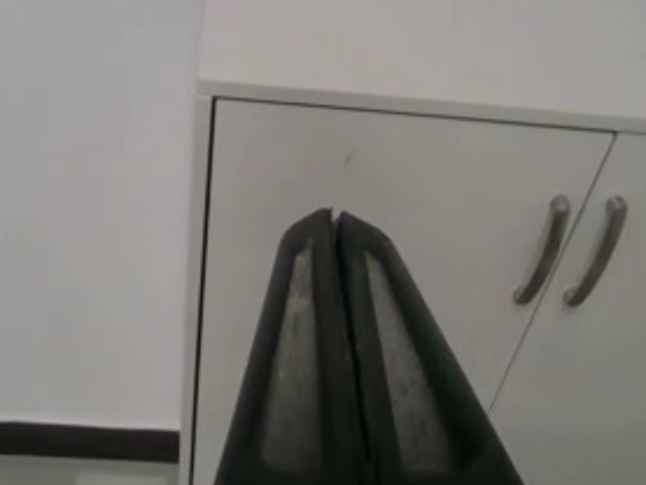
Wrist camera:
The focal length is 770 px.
the handles at [549, 250] camera distance: 454 millimeters
the point at [36, 50] camera distance: 609 millimeters
the point at [448, 313] camera distance: 488 millimeters
the point at [481, 325] camera distance: 501 millimeters
the point at [472, 108] camera distance: 395 millimeters
the point at [239, 150] camera distance: 392 millimeters
